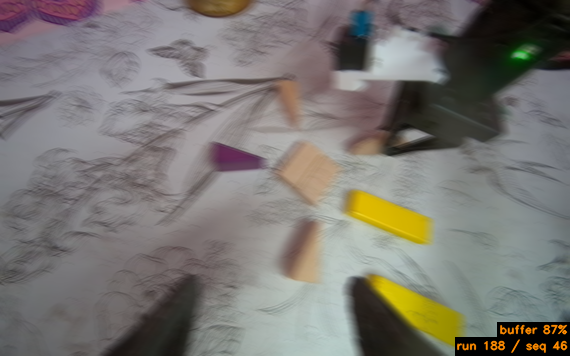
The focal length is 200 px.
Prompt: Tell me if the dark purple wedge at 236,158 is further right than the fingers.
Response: No.

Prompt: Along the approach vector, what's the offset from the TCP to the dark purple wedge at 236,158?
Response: 15.5 cm.

